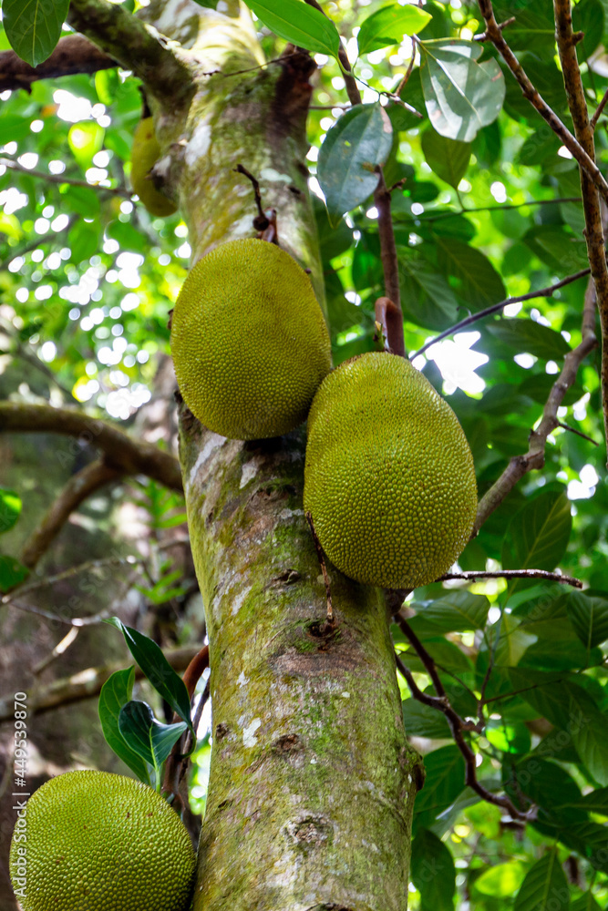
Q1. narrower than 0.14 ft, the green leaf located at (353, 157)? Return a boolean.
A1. false

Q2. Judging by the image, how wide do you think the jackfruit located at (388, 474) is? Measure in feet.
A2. Roughly 0.9 ft.

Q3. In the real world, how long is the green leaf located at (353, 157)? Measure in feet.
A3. Somewhere around 0.6 ft.

